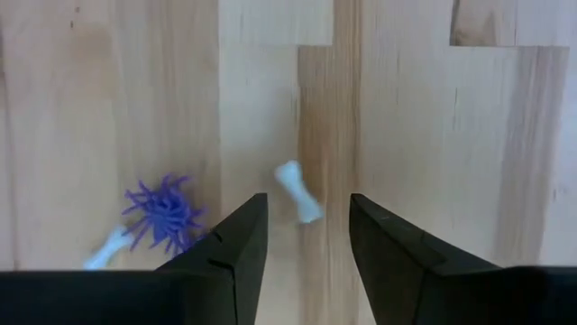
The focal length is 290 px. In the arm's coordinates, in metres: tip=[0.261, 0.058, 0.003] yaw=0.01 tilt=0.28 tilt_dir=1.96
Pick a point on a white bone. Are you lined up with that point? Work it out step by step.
White bone: pixel (287, 172)
Where the gripper would land: (314, 203)
Offset right in the picture ≈ -0.011 m
Offset up in the picture ≈ 0.013 m
Picture right, in the arm's axes = (cos(yaw), sin(yaw)) = (cos(0.01), sin(0.01)) = (1.000, 0.010)
Picture up, in the arm's axes = (-sin(yaw), cos(yaw)) = (-0.010, 1.000)
Move = offset right * picture right + offset up * picture up = -0.011 * (1.000, 0.010) + 0.013 * (-0.010, 1.000) = (-0.011, 0.013) m
New position = tip + move = (0.261, 0.058) + (-0.011, 0.013) = (0.250, 0.071) m
Distance to move = sqrt((-0.011)^2 + 0.013^2) = 0.017 m
Lined up (within 0.02 m)? 0.017 < 0.02, so yes
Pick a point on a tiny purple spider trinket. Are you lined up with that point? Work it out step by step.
Tiny purple spider trinket: pixel (171, 215)
Where the gripper would land: (314, 203)
Offset right in the picture ≈ -0.057 m
Offset up in the picture ≈ -0.004 m
Picture right, in the arm's axes = (cos(yaw), sin(yaw)) = (cos(0.01), sin(0.01)) = (1.000, 0.010)
Picture up, in the arm's axes = (-sin(yaw), cos(yaw)) = (-0.010, 1.000)
Move = offset right * picture right + offset up * picture up = -0.057 * (1.000, 0.010) + (-0.004) * (-0.010, 1.000) = (-0.057, -0.005) m
New position = tip + move = (0.261, 0.058) + (-0.057, -0.005) = (0.204, 0.053) m
Distance to move = sqrt((-0.057)^2 + (-0.005)^2) = 0.057 m
Lined up (within 0.02 m)? 0.057 >= 0.02, so no
